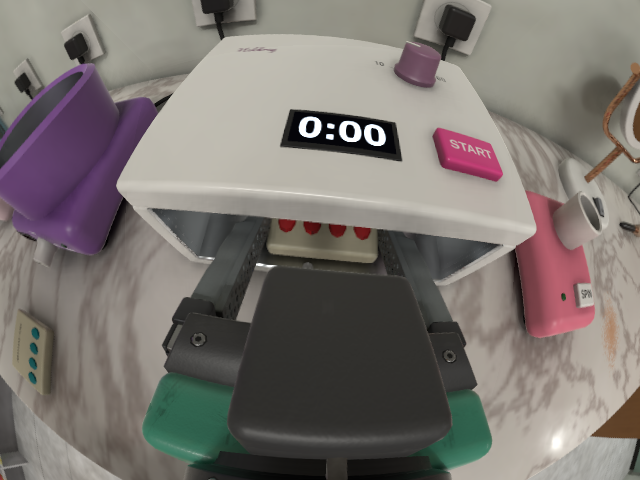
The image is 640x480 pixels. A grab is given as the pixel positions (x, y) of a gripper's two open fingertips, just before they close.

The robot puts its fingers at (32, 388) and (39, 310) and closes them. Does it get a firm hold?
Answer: Yes

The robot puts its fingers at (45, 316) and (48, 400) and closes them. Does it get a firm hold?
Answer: Yes

